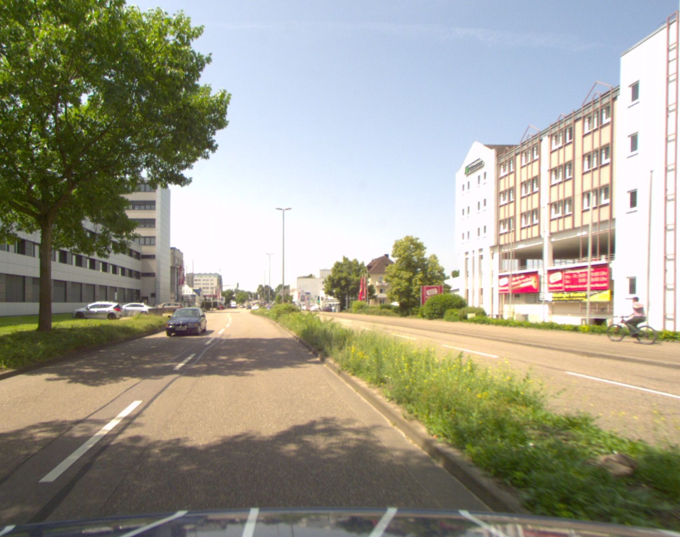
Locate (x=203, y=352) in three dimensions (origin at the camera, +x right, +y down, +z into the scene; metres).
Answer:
(-4.73, 2.84, 13.11)

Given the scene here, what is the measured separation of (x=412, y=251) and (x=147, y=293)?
4740 cm

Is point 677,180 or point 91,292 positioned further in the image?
point 91,292

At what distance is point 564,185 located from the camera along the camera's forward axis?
3847cm

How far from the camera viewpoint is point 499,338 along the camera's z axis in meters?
20.9

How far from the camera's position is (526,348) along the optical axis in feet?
57.6

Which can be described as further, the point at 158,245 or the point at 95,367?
the point at 158,245

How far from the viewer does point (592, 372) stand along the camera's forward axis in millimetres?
11684

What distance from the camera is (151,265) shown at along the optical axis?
2714 inches

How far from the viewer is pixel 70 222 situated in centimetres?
1296

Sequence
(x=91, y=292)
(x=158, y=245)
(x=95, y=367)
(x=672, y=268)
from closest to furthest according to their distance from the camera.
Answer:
(x=95, y=367) → (x=672, y=268) → (x=91, y=292) → (x=158, y=245)

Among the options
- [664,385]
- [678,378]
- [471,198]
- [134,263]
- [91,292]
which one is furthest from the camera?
[134,263]

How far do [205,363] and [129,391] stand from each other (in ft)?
11.4

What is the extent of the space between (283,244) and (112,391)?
1224 inches

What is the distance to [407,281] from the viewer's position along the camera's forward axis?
46104 millimetres

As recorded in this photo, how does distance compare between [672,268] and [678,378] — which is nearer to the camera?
[678,378]

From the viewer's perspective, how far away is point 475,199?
5085cm

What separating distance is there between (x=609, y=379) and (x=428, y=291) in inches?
1262

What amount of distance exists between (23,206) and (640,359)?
20972 millimetres

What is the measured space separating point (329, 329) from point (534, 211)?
3256cm

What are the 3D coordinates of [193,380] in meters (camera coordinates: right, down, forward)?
(-3.18, 2.40, 8.18)

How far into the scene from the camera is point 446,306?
37764mm

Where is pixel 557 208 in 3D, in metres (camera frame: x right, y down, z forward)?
(17.45, -4.79, 39.55)
